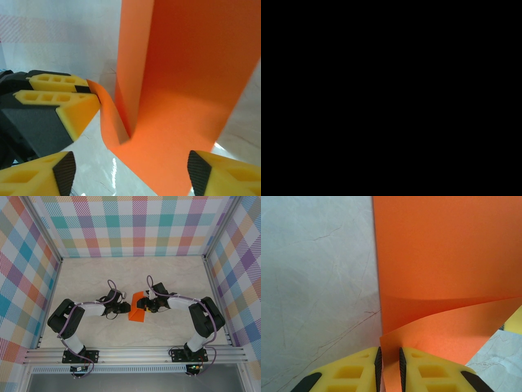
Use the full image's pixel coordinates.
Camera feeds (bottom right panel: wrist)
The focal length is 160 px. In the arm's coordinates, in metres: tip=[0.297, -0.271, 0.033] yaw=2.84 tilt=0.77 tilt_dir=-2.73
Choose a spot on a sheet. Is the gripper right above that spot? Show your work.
Sheet: at (444, 257)
Where the gripper would land: (379, 349)
Gap right in the picture ≈ 0.060 m
Gap up in the picture ≈ 0.066 m
Picture right, in the arm's axes = (cos(yaw), sin(yaw)) = (cos(2.84), sin(2.84)) = (-0.955, 0.297)
Picture up, in the arm's axes = (-sin(yaw), cos(yaw)) = (-0.297, -0.955)
Move = gap right × picture right + gap up × picture up = 0.060 × (-0.955, 0.297) + 0.066 × (-0.297, -0.955) = (-0.077, -0.045) m
New position = tip + move = (0.297, -0.271) + (-0.077, -0.045) = (0.220, -0.316) m
Distance to move = √((-0.077)² + (-0.045)²) = 0.089 m
Lined up (within 0.02 m)? 0.089 ≥ 0.02, so no
